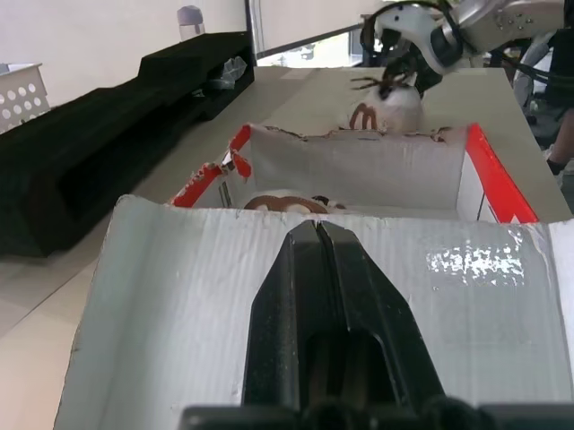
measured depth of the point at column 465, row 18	35.2 centimetres
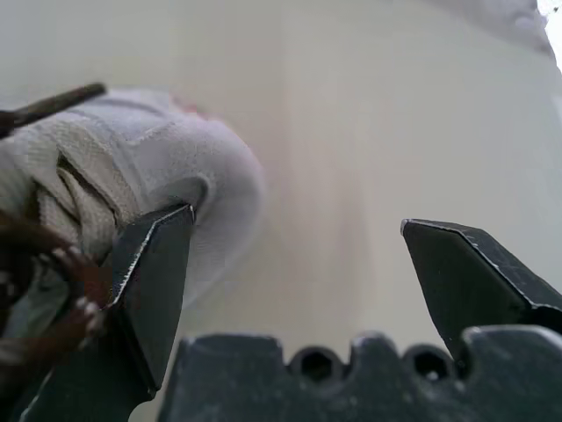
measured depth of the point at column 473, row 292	7.2 centimetres
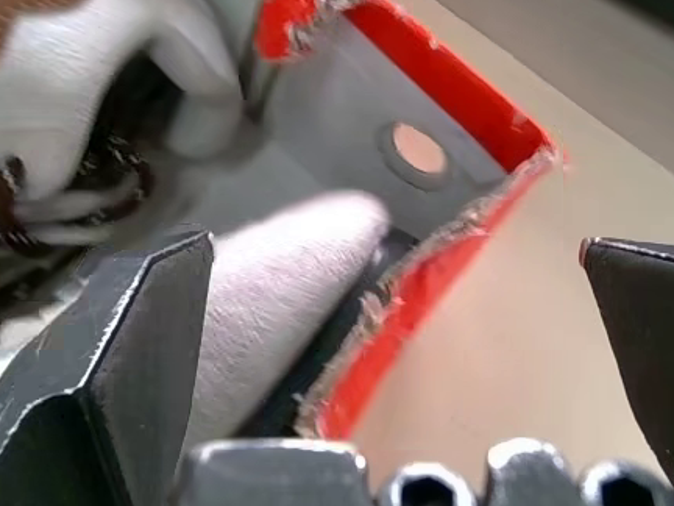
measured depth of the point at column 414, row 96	15.1 centimetres
